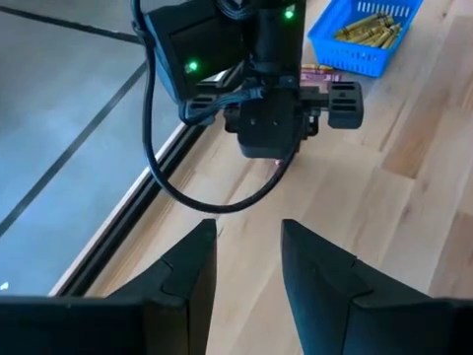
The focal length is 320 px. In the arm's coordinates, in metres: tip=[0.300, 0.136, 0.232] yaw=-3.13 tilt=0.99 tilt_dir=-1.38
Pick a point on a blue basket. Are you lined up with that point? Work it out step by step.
Blue basket: at (357, 58)
Where the gripper would land if it went straight down: (302, 342)
Error right in the image ≈ 0.122 m
Error up in the image ≈ 0.326 m
Image right, in the arm's axes = (cos(yaw), sin(yaw)) = (cos(-3.13), sin(-3.13)) = (-1.000, -0.012)
Image up, in the arm's axes = (-sin(yaw), cos(yaw)) = (0.012, -1.000)
Move = error right * image right + error up * image up = 0.122 * (-1.000, -0.012) + 0.326 * (0.012, -1.000) = (-0.118, -0.327) m
Target = tip + move = (0.300, 0.136) + (-0.118, -0.327) = (0.182, -0.191) m
Length of the move = sqrt((-0.118)^2 + (-0.327)^2) = 0.348 m
Lined up (within 0.02 m)? 0.348 >= 0.02, so no
